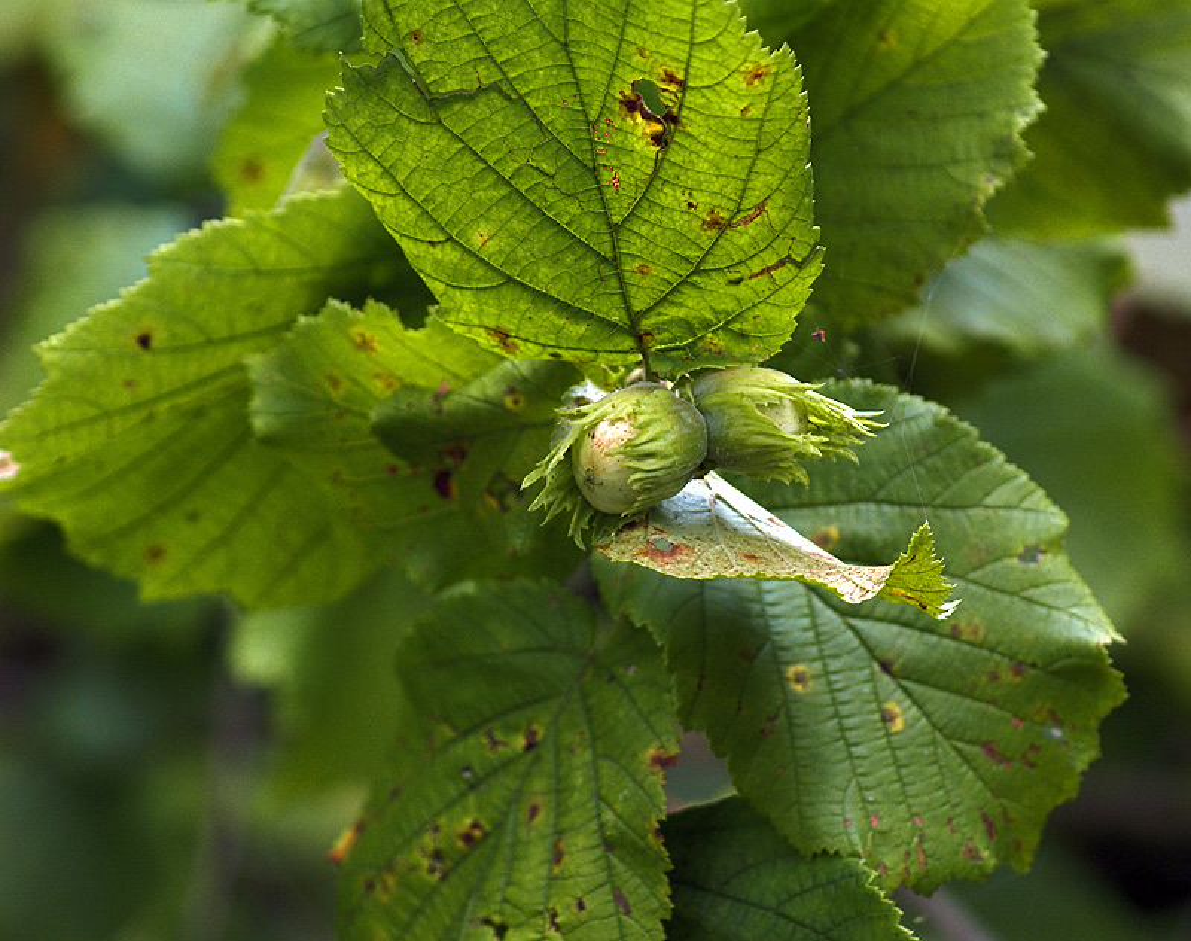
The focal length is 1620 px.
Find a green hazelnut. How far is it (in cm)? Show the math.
Position in the image: (771, 422)
Opposite edges: (695, 405), (871, 434)
Span in the image = √((871 − 695)² + (434 − 405)²) = 178 px
True span ≈ 2.5 cm
Distance from the camera = focal length × true span / span in the image = 1620 × 2.5 / 178 = 22.8 cm
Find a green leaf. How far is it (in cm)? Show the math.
Position in the image: (899, 673)
Opposite edges: (828, 387), (998, 861)
Span in the image = √((998 − 828)² + (861 − 387)²) = 504 px
True span ≈ 8.0 cm
Distance from the camera = focal length × true span / span in the image = 1620 × 8.0 / 504 = 25.7 cm
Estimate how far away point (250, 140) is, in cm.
33.9
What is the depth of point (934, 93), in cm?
26.7
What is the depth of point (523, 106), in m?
0.220
